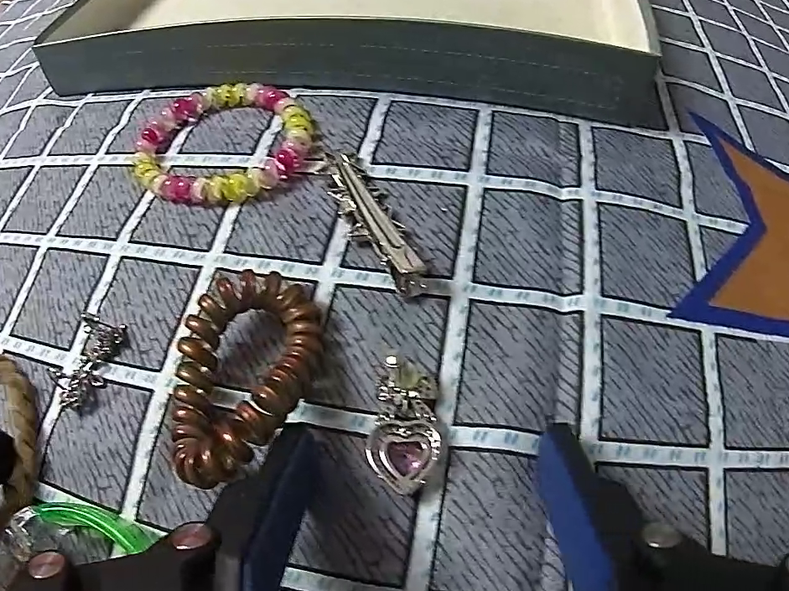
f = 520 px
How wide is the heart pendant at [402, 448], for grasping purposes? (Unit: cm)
The heart pendant at [402, 448] is roughly 1.8 cm across.
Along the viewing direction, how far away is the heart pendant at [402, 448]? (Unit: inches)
The distance between the lens and the heart pendant at [402, 448] is 4.9 in.
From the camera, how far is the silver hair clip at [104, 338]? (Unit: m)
The z-distance from the camera to the silver hair clip at [104, 338] is 0.139 m.
